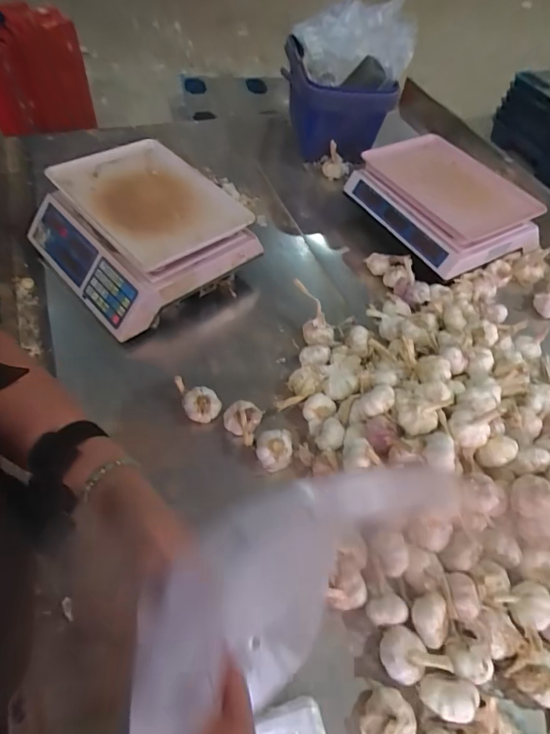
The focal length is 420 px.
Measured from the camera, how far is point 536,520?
1.735 ft

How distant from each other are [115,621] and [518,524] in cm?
51.5

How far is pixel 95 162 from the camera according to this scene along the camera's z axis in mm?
814

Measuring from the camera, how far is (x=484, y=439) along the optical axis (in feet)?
1.821

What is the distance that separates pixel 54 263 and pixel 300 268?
0.501 m

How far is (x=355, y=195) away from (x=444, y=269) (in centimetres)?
28.5

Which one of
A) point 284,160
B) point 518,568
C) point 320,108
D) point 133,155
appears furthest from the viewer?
point 284,160

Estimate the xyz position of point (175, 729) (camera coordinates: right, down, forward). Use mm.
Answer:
(-47, 170, 195)

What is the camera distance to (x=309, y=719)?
1.432ft

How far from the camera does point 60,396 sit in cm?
38.7

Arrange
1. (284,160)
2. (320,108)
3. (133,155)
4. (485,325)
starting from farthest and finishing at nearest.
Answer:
(284,160) > (320,108) > (133,155) > (485,325)

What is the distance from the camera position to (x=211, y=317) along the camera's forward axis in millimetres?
794

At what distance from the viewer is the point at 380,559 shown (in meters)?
0.502

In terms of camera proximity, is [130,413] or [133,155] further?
[133,155]

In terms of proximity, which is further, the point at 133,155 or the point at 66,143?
the point at 66,143

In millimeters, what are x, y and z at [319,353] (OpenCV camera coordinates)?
(74, -22, 692)

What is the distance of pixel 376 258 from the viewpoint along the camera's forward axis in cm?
87.2

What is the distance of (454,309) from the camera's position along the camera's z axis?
762mm

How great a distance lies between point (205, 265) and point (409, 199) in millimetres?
462

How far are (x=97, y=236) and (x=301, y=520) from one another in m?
0.621

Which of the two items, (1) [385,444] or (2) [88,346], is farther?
(2) [88,346]

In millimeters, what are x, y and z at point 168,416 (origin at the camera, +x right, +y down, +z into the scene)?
(-168, 77, 652)

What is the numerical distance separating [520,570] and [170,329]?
64.5 centimetres
